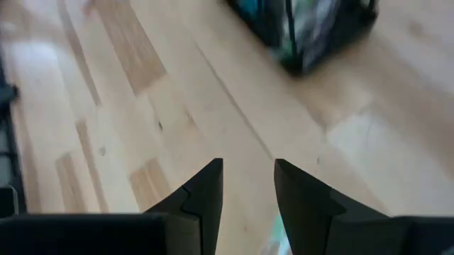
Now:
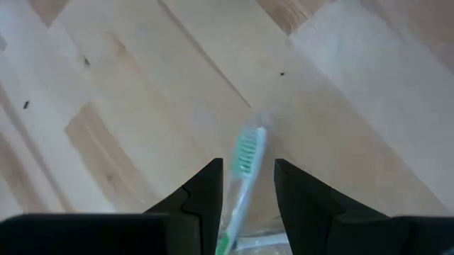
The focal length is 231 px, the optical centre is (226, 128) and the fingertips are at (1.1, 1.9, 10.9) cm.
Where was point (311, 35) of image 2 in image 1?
[342, 134]
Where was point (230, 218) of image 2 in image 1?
out of view
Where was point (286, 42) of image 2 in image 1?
[323, 140]
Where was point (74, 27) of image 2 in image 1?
[156, 99]
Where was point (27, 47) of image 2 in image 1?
[116, 108]
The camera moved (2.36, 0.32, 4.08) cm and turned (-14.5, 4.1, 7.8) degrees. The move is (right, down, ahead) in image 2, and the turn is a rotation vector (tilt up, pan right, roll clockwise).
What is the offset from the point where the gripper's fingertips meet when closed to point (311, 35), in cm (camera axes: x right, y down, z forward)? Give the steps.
Match in image 1: (342, 134)
Lens distortion: small, but the shift is too small to rely on once the turn is undone
Depth: about 12.9 cm
Right of the camera = (x - centre x) * depth / focal length = (311 - 226) * 12.9 / 231 = 4.7 cm
Down from the camera = (y - centre y) * depth / focal length = (35 - 128) * 12.9 / 231 = -5.2 cm
Offset = (right, down, depth) - fingertips = (4.7, -5.2, 12.9) - (1.1, 1.9, 10.9) = (3.6, -7.1, 2.0) cm
Between the fingers? no
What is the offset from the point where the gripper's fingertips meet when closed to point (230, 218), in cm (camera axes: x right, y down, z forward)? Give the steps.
Match in image 1: out of view, so can't triangulate
Depth: about 14.8 cm
Right of the camera = (x - centre x) * depth / focal length = (230 - 226) * 14.8 / 231 = 0.3 cm
Down from the camera = (y - centre y) * depth / focal length = (218 - 128) * 14.8 / 231 = 5.8 cm
Offset = (right, down, depth) - fingertips = (0.3, 5.8, 14.8) - (1.1, 1.9, 10.9) = (-0.8, 3.9, 3.9) cm
Between the fingers? no
